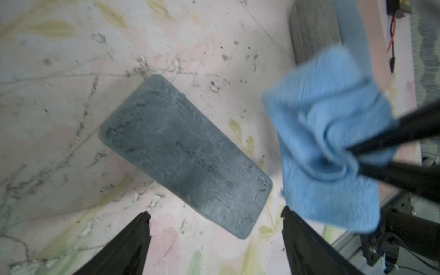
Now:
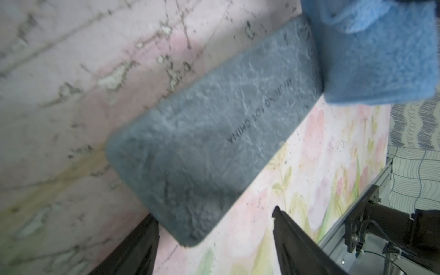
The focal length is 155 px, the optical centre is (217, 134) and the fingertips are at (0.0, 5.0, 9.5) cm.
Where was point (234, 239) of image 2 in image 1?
[220, 244]
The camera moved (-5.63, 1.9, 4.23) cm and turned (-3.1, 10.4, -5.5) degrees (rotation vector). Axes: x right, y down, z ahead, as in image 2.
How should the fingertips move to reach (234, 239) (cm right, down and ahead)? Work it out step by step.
Same point in image 1: (220, 244)
Lens distortion: small
Corrected for the turn = (220, 244) rotated by (3.1, -10.4, 5.5) degrees = (182, 232)
Shift in x = 182 - 234 = -52 px
Pixels from centre = 182 - 217 = -35 px
Depth = (focal length · move right - pixels from centre · move ahead) / shift = (155 · (-5.63) - (-35) · 4.23) / (-52) = (-872.65 - (-148.05)) / (-52) = -724.6 / (-52) = 13.9 cm
Right of the camera ≈ 1.6 cm
Down from the camera ≈ 8.9 cm
Offset = (right, down, depth) - fingertips = (1.6, 8.9, 13.9) - (0.0, 5.0, 9.5) = (1.6, 3.9, 4.4) cm
Would the fingertips close on that exact spot? no
